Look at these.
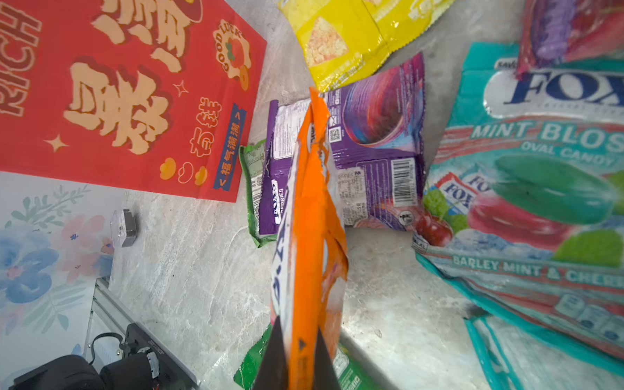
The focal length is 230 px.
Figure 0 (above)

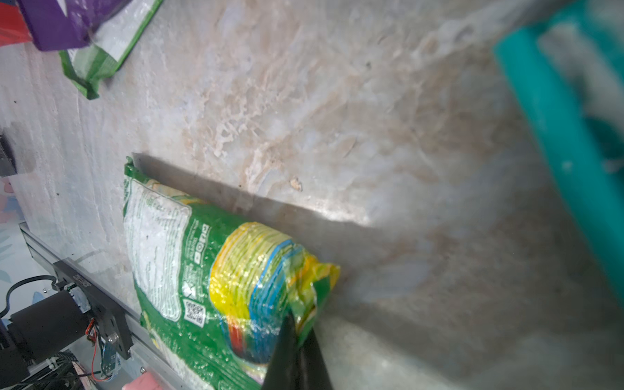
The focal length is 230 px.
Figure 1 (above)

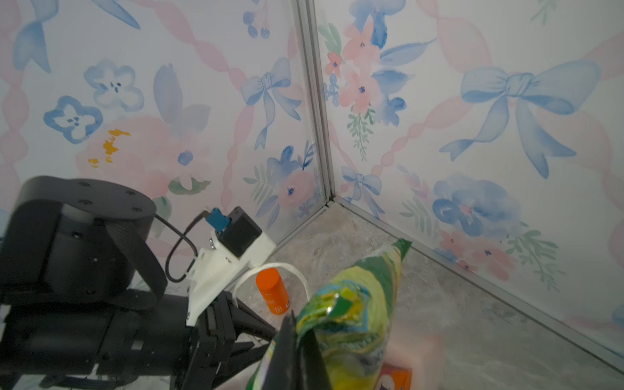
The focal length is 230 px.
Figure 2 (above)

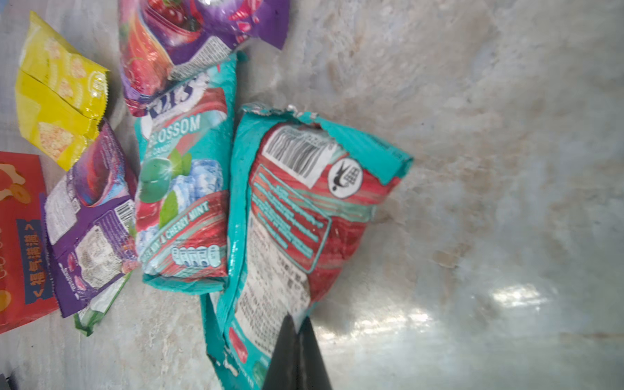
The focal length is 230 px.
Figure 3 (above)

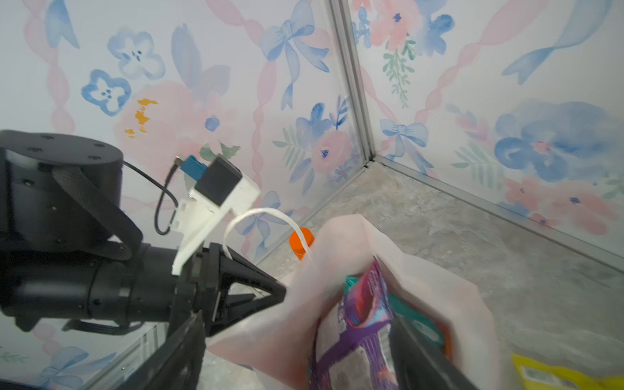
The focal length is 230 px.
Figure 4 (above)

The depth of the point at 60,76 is 318 mm.
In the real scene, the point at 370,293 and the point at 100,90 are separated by 486 mm, point to point.
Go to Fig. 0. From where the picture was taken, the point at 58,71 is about 139 mm away.
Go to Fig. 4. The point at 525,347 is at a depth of 357 mm.
